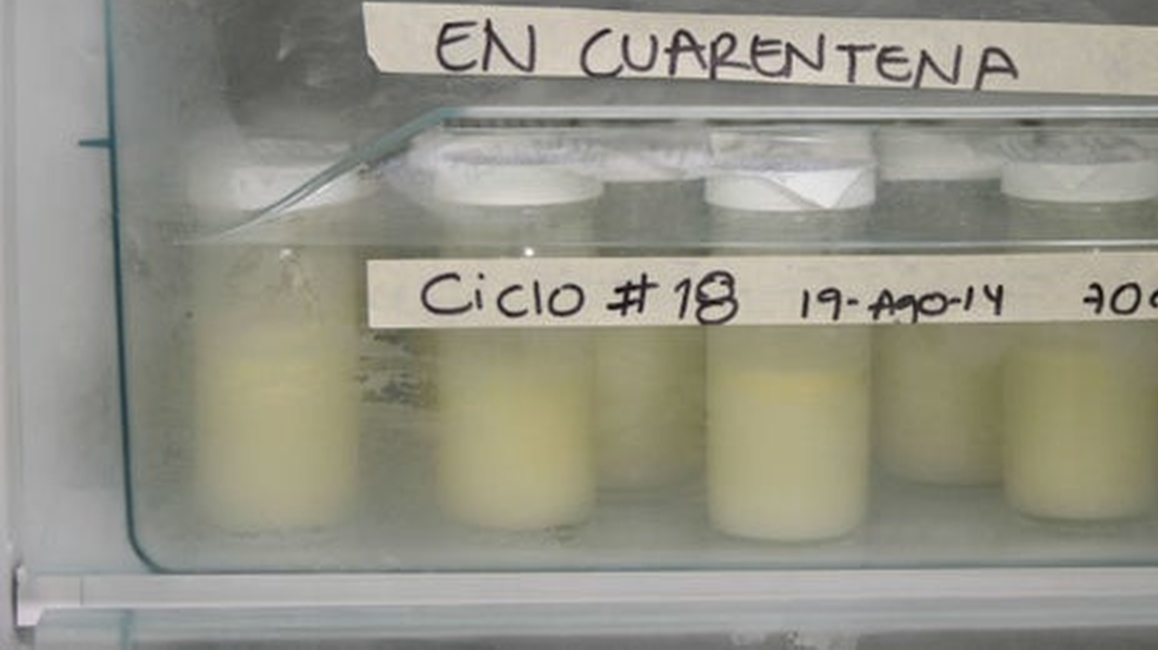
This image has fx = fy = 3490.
How much distance separates the camera from the bottle of breast milk at (x=791, y=368)?
[A] 117.6 centimetres
[B] 179.6 centimetres
[C] 274.3 centimetres
Answer: [A]
At what distance from the camera does the white bottle cap at (x=503, y=171) appear?
[A] 328.8 centimetres
[B] 116.6 centimetres
[C] 69.4 centimetres
[D] 195.8 centimetres
Answer: [B]
If I'm looking through this camera, how far away is the clear plastic drawer at (x=789, y=226)?
[A] 231.1 centimetres
[B] 116.7 centimetres
Answer: [B]
How far from the camera would you say point (x=716, y=248) is?
[A] 73.2 centimetres
[B] 116.1 centimetres
[C] 46.2 centimetres
[D] 29.1 centimetres
Answer: [B]
Give me the range from the camera to point (x=26, y=348).
[A] 73.1 centimetres
[B] 45.5 centimetres
[C] 28.4 centimetres
[D] 117.2 centimetres
Answer: [D]
